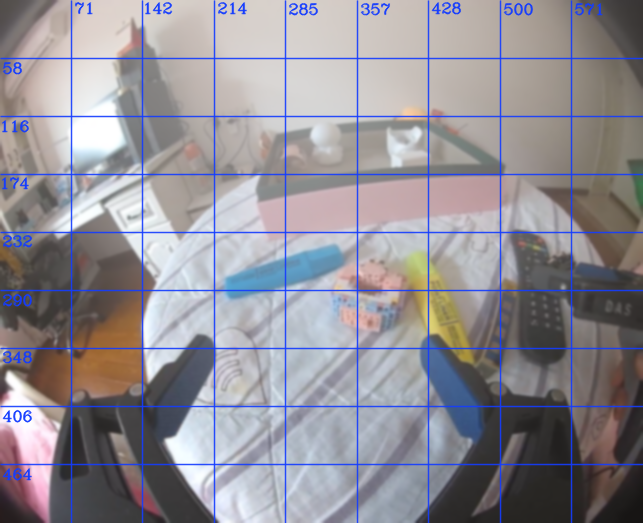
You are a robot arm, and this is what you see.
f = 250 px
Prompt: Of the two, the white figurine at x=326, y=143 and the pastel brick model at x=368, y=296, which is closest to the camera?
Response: Pretty sure it's the pastel brick model.

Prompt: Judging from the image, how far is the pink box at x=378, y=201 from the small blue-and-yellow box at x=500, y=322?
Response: Approximately 0.158 metres.

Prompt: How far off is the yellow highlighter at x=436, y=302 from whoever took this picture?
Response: About 0.155 metres from the camera.

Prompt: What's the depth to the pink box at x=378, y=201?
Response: 0.232 metres or so.

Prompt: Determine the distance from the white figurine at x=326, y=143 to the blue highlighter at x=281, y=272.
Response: Best guess: 0.247 metres.

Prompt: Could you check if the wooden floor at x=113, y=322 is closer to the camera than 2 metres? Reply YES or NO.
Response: YES

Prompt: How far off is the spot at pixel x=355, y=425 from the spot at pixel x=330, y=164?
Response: Best guess: 0.352 metres.

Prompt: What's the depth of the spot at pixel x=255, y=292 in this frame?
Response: It's roughly 0.199 metres from the lens.

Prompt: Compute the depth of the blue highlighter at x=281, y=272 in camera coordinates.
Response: I'd say 0.199 metres.

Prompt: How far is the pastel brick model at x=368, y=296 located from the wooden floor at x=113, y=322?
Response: Roughly 1.709 metres in a straight line.

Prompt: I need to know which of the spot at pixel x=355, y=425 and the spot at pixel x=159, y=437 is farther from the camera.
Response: The spot at pixel x=355, y=425 is the farther one.

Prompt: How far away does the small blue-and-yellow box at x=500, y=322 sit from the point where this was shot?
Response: Maybe 0.125 metres.

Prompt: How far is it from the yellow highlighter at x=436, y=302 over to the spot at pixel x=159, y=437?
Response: Looks like 0.170 metres.

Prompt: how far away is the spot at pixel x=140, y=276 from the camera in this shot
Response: That's 1.441 metres.

